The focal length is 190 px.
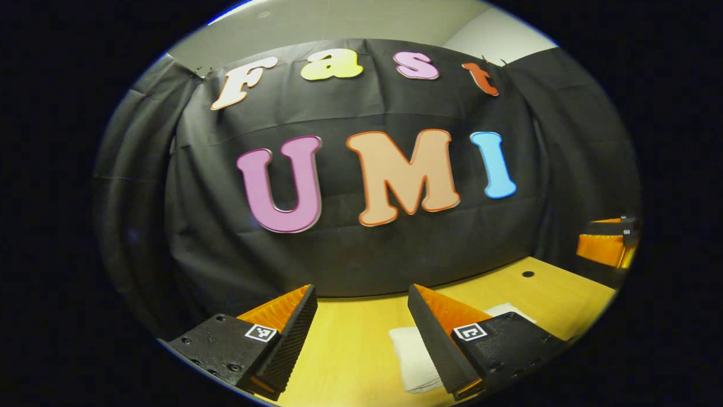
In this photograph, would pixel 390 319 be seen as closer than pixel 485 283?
Yes

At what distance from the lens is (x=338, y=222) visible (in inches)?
21.38

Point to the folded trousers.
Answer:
(415, 357)

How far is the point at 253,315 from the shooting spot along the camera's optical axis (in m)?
0.076

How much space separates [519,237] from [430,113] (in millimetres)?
664

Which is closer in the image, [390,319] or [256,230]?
[390,319]

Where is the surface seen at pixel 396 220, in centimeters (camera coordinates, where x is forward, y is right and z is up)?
(54.9, 10.5, -5.7)

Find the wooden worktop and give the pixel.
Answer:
(348, 348)

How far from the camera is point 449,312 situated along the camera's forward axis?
8.5 centimetres

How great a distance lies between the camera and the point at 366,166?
0.529m

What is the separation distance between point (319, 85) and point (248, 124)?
0.947ft

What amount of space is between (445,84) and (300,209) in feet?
2.517

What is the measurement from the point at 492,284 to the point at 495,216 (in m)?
0.284

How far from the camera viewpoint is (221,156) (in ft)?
1.633

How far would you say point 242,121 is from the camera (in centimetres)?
49.8

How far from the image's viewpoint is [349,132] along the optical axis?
0.527m

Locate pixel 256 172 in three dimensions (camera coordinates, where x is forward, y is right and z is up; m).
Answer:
(0.508, -0.328, 0.110)

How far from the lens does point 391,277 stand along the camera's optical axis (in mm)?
574

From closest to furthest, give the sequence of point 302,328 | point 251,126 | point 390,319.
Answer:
point 302,328, point 390,319, point 251,126
